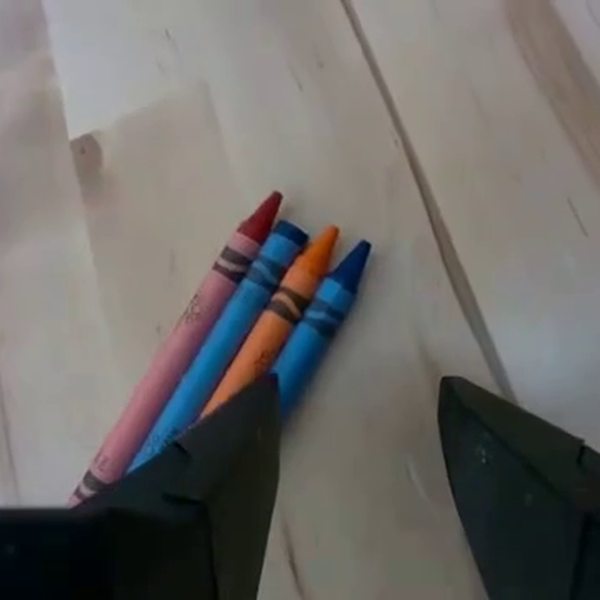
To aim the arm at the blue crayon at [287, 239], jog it 1.6 cm left and 2.7 cm up.
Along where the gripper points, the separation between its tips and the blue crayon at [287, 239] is 2.5 cm.
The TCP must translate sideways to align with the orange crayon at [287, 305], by 1.6 cm left.
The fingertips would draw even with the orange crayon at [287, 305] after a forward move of 1.6 cm.
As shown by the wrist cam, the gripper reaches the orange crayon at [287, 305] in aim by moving up.
